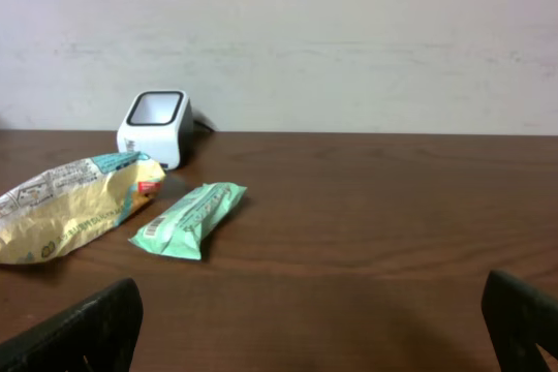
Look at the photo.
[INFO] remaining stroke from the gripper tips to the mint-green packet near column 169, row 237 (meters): 0.204
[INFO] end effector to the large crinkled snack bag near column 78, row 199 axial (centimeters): 23.4
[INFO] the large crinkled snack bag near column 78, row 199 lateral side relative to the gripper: left
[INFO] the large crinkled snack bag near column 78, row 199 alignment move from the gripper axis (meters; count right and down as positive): (-0.239, 0.087)
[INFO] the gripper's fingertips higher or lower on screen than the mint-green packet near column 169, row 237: lower
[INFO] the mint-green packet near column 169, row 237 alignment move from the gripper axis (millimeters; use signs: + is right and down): (-134, 112)
